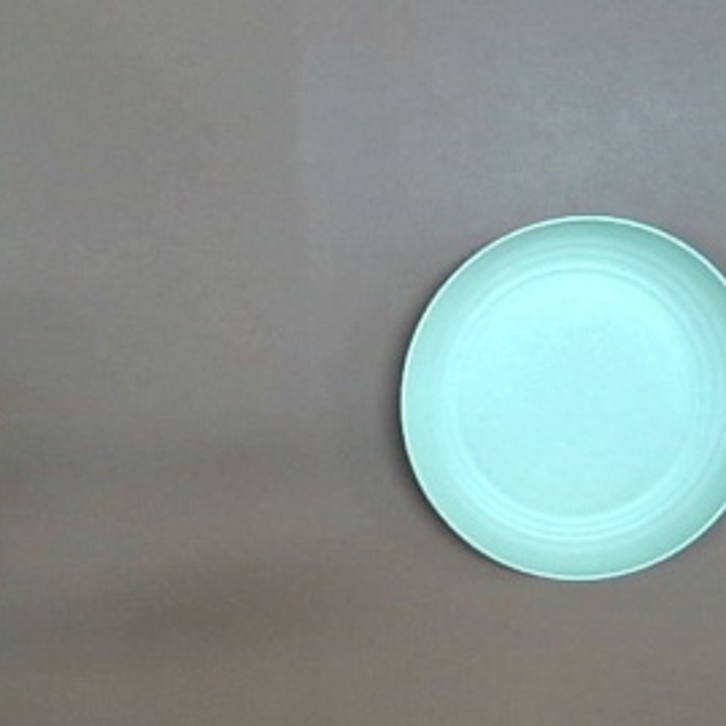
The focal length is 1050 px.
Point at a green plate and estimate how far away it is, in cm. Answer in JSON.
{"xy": [584, 400], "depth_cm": 66.3}
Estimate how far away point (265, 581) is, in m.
0.689
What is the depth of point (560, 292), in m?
0.653
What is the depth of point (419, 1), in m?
0.633
